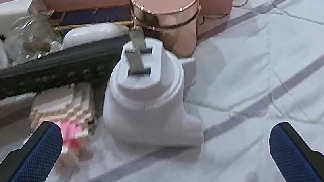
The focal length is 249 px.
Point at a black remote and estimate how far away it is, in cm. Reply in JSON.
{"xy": [36, 77], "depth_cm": 13.4}
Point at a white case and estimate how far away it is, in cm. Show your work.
Location: (92, 34)
Endpoints: (63, 39), (125, 25)
Size in pixels = sqrt((125 - 63)**2 + (39 - 25)**2) = 64 px
Physical size ~ 4.4 cm
Distance = focal length * physical size / size in pixels = 249 * 4.4 / 64 = 17.1 cm
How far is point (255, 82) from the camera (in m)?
0.160
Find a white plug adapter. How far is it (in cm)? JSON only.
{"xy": [148, 97], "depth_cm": 11.4}
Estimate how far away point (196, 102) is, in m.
0.154
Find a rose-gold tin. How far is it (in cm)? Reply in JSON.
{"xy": [165, 8], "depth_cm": 14.2}
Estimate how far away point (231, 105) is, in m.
0.151
